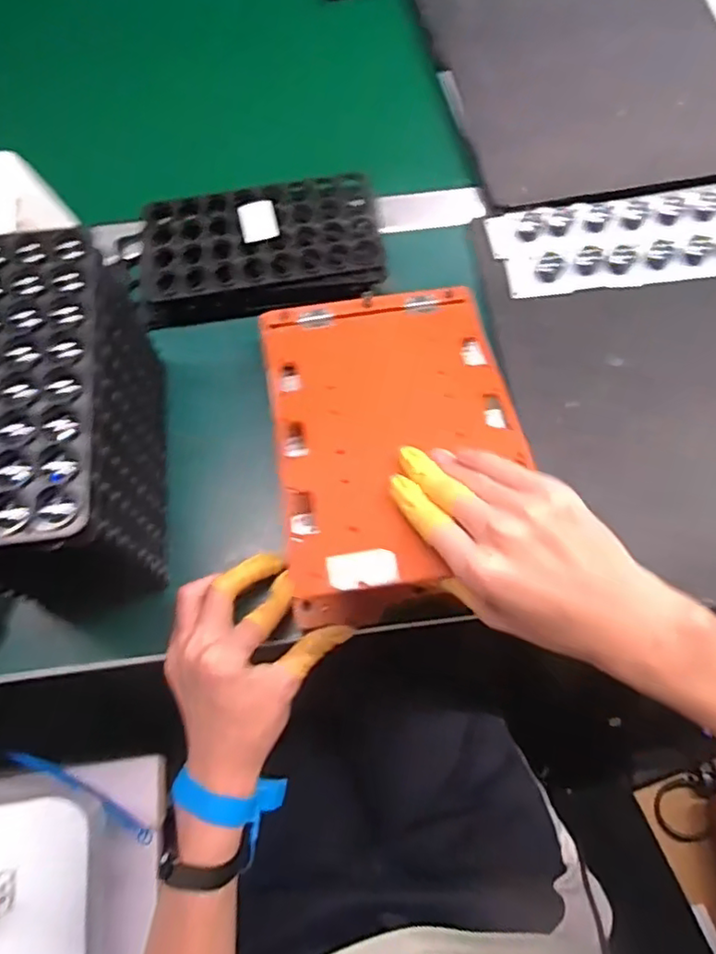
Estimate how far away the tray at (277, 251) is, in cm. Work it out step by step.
Edge pixels: (138, 270), (380, 234)
Actual span ≈ 21.1 cm
Apparent span = √((380 − 138)² + (270 − 234)²) = 245 px
Focal length ≈ 620 px
Distance = focal length × actual span ÷ apparent span = 620 × 21.1 ÷ 245 = 53.4 cm
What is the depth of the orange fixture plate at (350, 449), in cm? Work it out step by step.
Edge pixels: (334, 302), (373, 624)
Actual span ≈ 21.9 cm
Apparent span = √((373 − 334)² + (624 − 302)²) = 324 px
Distance = focal length × actual span ÷ apparent span = 620 × 21.9 ÷ 324 = 41.9 cm
